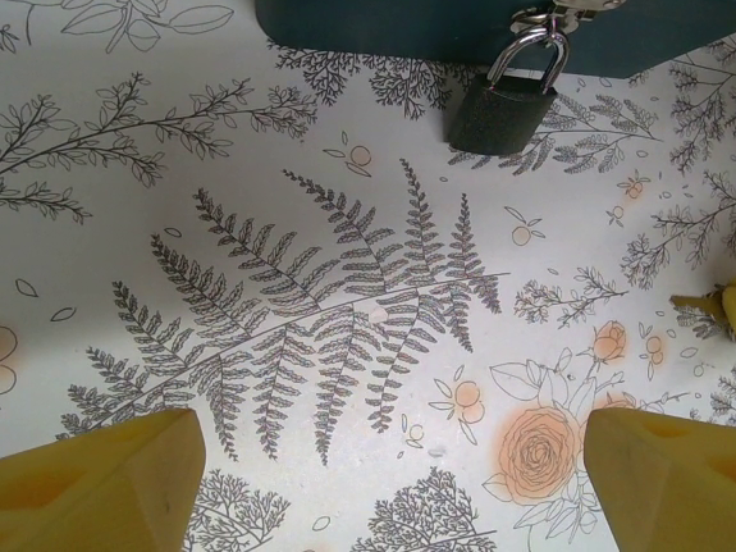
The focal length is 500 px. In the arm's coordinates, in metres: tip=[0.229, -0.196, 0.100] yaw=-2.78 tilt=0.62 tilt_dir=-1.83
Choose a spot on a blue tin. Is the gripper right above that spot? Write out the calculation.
Blue tin: at (400, 1)
Going straight down, the gripper lands at: (318, 354)
Gap right in the image ≈ 0.014 m
Gap up in the image ≈ 0.106 m
Image right, in the arm's axes = (cos(yaw), sin(yaw)) = (cos(-2.78), sin(-2.78)) = (-0.935, -0.354)
Image up, in the arm's axes = (-sin(yaw), cos(yaw)) = (0.354, -0.935)
Move = gap right * image right + gap up * image up = 0.014 * (-0.935, -0.354) + 0.106 * (0.354, -0.935) = (0.024, -0.104) m
New position = tip + move = (0.229, -0.196) + (0.024, -0.104) = (0.253, -0.300) m
Length of the move = sqrt(0.024^2 + (-0.104)^2) = 0.107 m
Lined up (within 0.02 m)? 0.107 >= 0.02, so no
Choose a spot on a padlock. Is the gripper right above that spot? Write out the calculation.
Padlock: at (499, 117)
Going straight down, the gripper lands at: (318, 354)
Gap right in the image ≈ 0.060 m
Gap up in the image ≈ 0.082 m
Image right, in the arm's axes = (cos(yaw), sin(yaw)) = (cos(-2.78), sin(-2.78)) = (-0.935, -0.354)
Image up, in the arm's axes = (-sin(yaw), cos(yaw)) = (0.354, -0.935)
Move = gap right * image right + gap up * image up = 0.060 * (-0.935, -0.354) + 0.082 * (0.354, -0.935) = (-0.027, -0.098) m
New position = tip + move = (0.229, -0.196) + (-0.027, -0.098) = (0.202, -0.294) m
Length of the move = sqrt((-0.027)^2 + (-0.098)^2) = 0.102 m
Lined up (within 0.02 m)? 0.102 >= 0.02, so no
